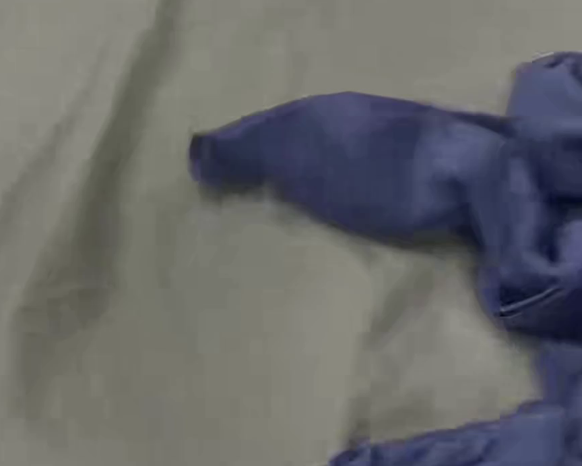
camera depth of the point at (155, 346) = 12.8 centimetres
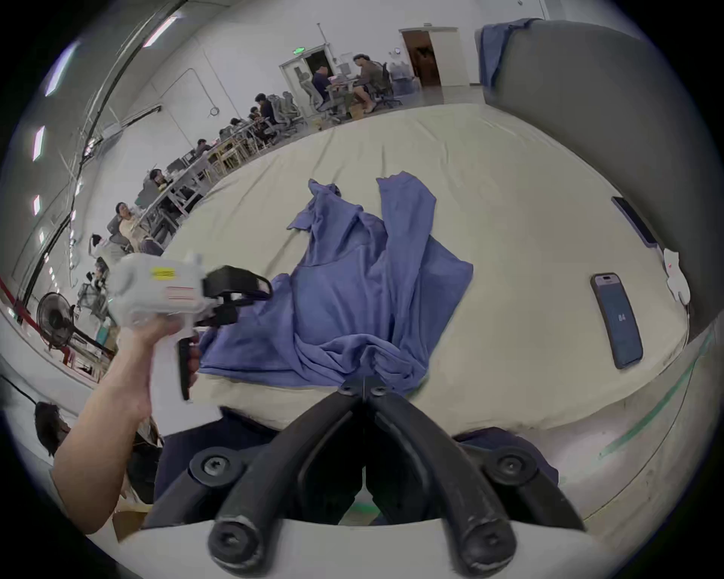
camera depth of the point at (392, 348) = 24.5 centimetres
